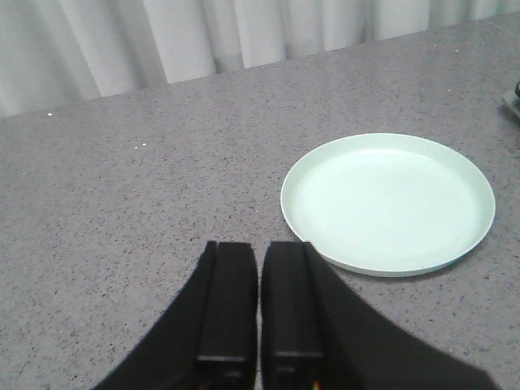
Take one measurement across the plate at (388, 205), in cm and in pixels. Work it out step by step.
Physical size ~ 17.9 cm
Edge pixels: (281, 205), (495, 205)
Size in pixels = 495 - 281 = 214 px
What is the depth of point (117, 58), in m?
0.652
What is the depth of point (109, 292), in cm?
35.1
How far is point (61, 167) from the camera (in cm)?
52.3
